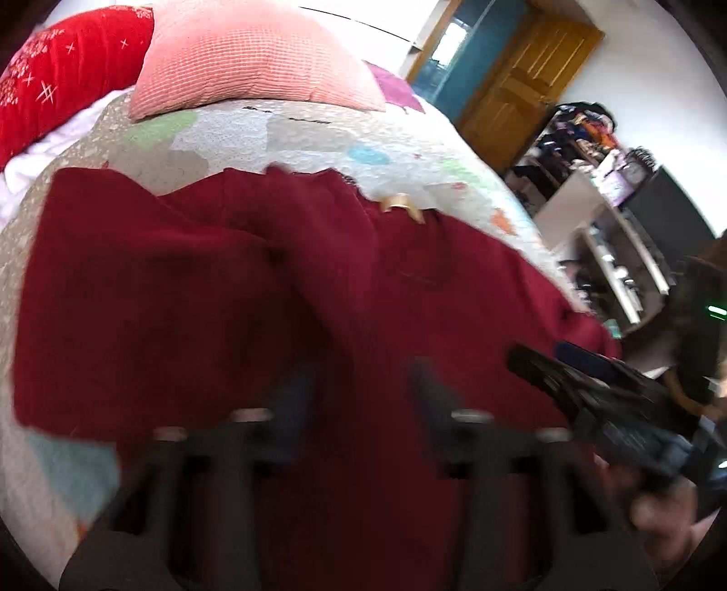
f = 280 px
Tell me how far into the scene the surface at [209, 259] sits, measured from the camera. Roughly is fine.
141 millimetres
Is the surface at [521, 162] or the surface at [366, 428] the nearer one?
the surface at [366, 428]
What's the range from the camera to the surface at [340, 386]? Roughly is fine.
138 millimetres
Next: the surface at [525, 437] or the surface at [445, 152], which is closer to the camera?
the surface at [525, 437]
